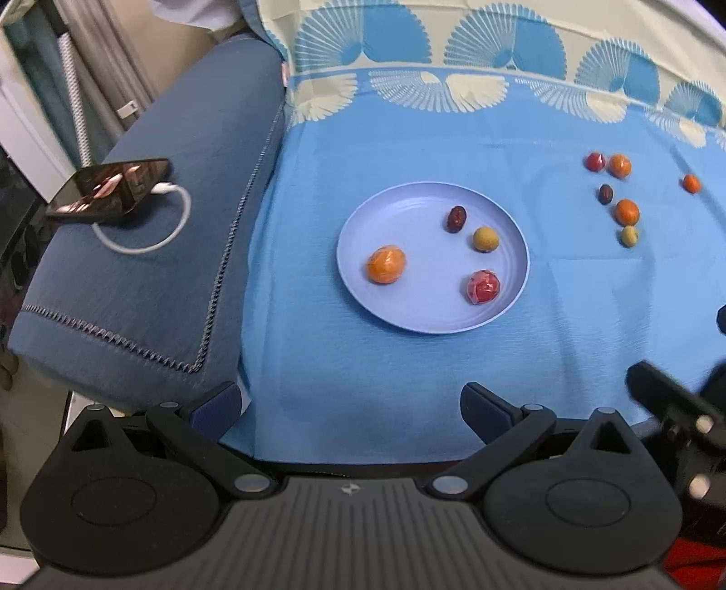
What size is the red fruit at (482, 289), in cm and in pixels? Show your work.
Actual size ≈ 3.1 cm
Opposite edges: (480, 270), (485, 303)
Size in pixels = √((485 − 480)² + (303 − 270)²) = 33 px
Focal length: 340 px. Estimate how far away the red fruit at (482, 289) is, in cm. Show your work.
Distance from the camera = focal length × actual size / size in pixels = 340 × 3.1 / 33 = 31.9 cm
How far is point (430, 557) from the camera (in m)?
0.041
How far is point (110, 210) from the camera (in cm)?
22.4
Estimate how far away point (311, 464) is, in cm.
26.6
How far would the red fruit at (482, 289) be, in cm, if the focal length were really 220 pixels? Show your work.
Distance from the camera = focal length × actual size / size in pixels = 220 × 3.1 / 33 = 20.7 cm
